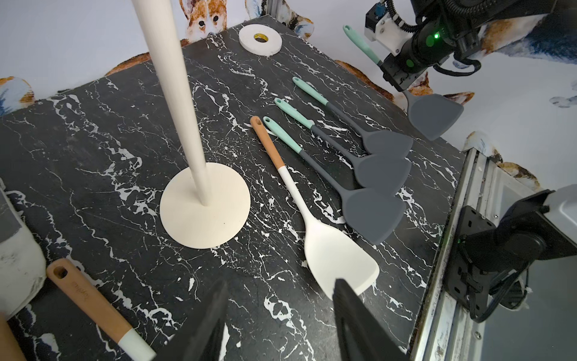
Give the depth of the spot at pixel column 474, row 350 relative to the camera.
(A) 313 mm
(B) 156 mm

(A)

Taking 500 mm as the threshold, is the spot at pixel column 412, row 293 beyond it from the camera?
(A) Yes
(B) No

(B)

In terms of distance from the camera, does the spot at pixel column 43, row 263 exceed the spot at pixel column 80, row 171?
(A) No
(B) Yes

(A)

